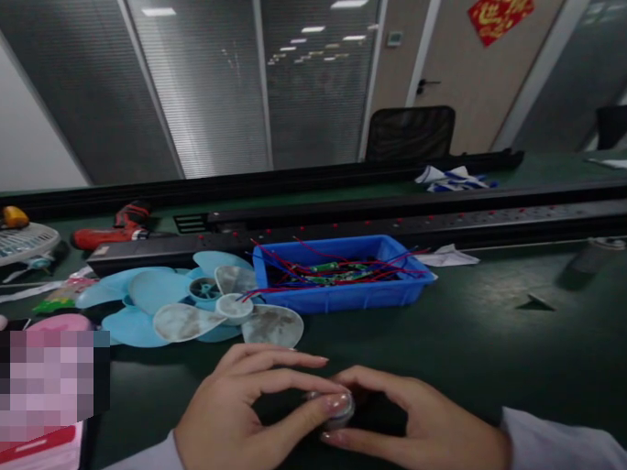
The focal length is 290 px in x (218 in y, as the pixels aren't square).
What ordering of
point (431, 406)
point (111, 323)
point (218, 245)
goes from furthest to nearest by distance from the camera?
1. point (218, 245)
2. point (111, 323)
3. point (431, 406)

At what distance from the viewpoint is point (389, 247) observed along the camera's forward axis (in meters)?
0.425

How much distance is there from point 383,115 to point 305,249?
163.2cm

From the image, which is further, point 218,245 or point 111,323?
point 218,245

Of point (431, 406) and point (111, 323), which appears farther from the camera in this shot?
point (111, 323)

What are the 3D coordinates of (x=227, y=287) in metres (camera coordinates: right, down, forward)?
(-0.105, 0.086, 0.334)

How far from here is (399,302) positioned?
35.4 cm

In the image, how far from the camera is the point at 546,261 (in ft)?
1.588

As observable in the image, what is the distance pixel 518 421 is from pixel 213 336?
27.5 centimetres

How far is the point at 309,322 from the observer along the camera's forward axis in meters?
0.326

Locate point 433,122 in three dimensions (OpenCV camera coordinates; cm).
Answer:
(62.0, -77.8, 175.3)

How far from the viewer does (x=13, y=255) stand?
39.5 cm

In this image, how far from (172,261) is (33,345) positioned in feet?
0.670

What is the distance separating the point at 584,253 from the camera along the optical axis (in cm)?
46.7

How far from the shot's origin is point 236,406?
14.6 centimetres

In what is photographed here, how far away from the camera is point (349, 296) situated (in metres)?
0.333

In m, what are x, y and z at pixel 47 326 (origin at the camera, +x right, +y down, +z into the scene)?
(-0.308, 0.139, 0.283)

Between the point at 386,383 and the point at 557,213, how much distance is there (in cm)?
51.2

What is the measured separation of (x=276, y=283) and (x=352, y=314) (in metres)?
0.109

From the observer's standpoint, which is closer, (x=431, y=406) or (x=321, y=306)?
(x=431, y=406)

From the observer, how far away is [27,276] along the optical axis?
39.9 cm

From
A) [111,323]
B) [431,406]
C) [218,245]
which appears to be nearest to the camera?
[431,406]

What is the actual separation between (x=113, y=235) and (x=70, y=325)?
0.734 ft
